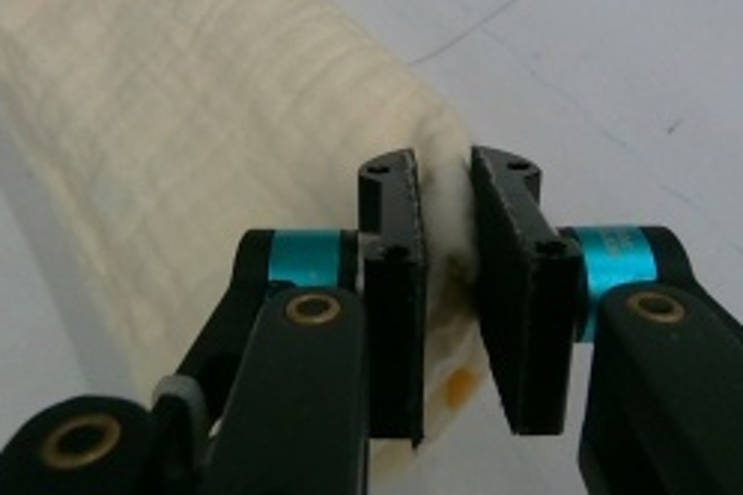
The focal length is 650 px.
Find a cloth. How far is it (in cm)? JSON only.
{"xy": [201, 99], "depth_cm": 15.9}
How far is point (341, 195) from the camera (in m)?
0.130
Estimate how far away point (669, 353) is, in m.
0.061
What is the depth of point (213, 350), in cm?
7.2
